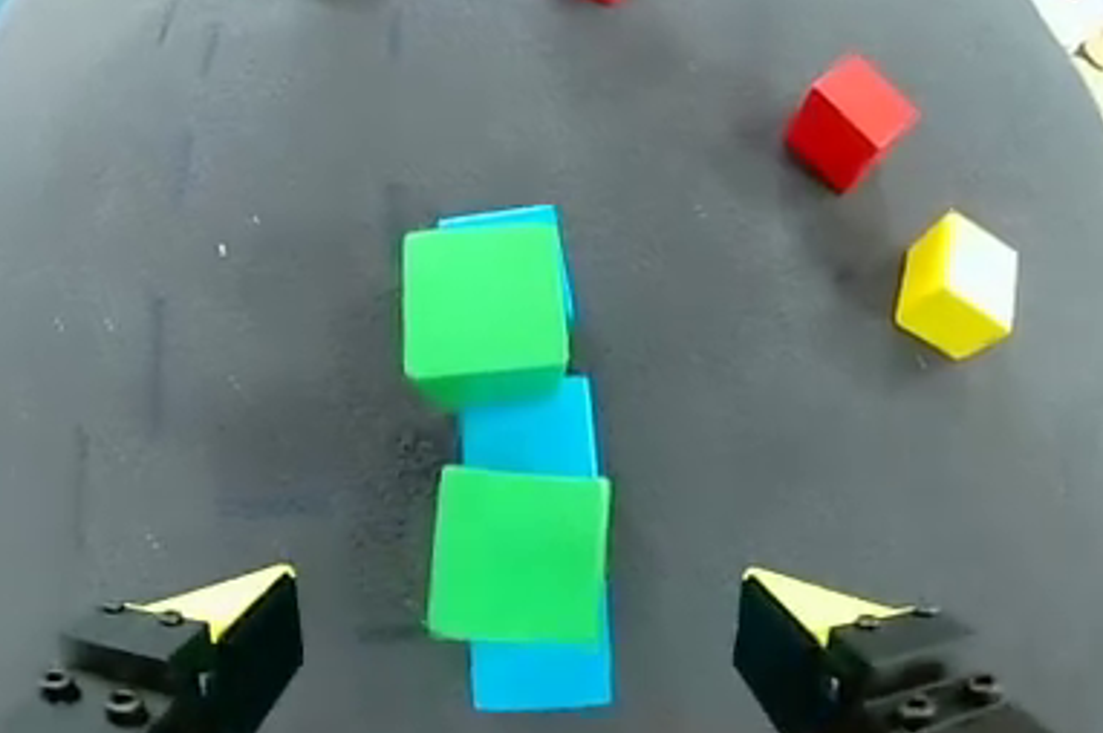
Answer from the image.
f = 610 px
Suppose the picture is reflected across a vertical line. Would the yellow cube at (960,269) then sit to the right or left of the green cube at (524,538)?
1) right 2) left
2
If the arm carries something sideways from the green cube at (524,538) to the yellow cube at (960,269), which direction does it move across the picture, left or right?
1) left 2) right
2
